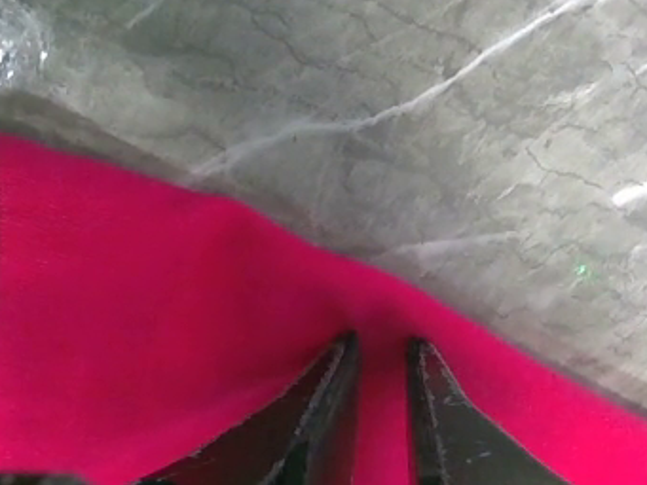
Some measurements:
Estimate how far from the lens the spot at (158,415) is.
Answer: Roughly 148 millimetres.
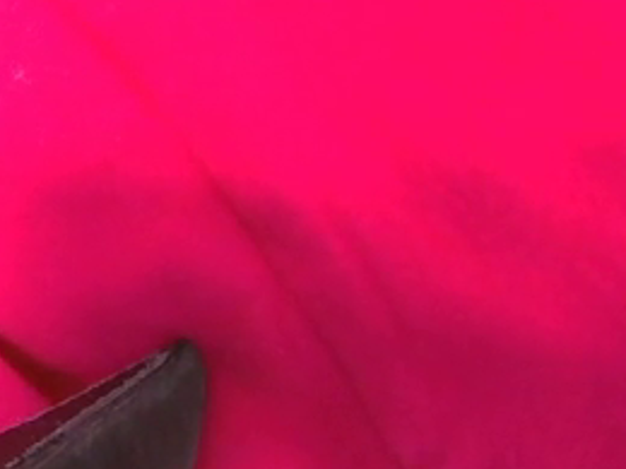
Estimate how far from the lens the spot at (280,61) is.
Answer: Roughly 146 millimetres.
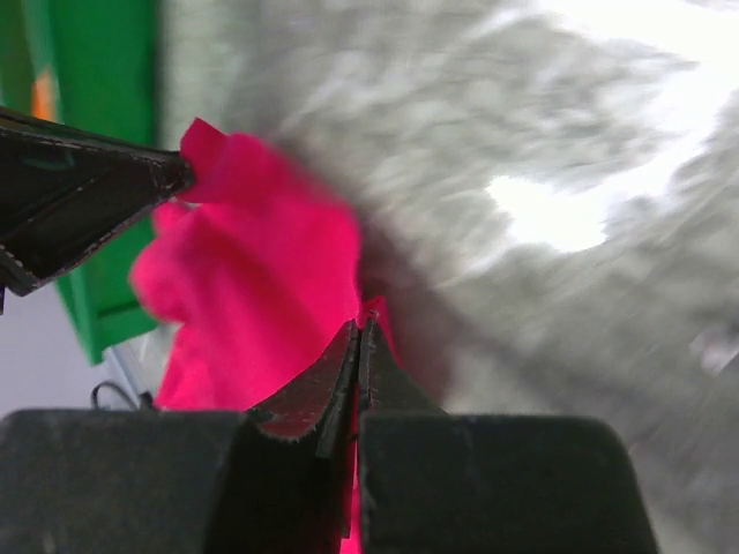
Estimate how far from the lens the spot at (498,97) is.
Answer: Roughly 122 millimetres.
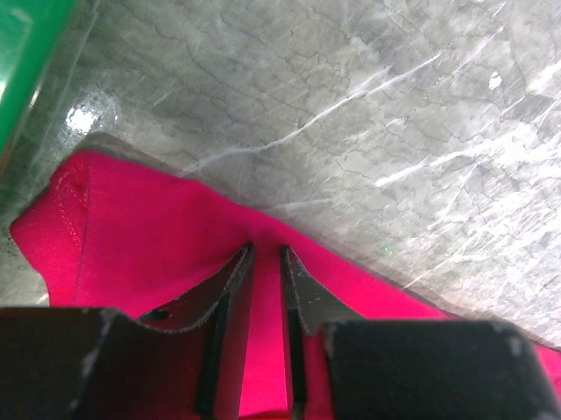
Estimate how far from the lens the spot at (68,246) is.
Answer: Roughly 124 millimetres.
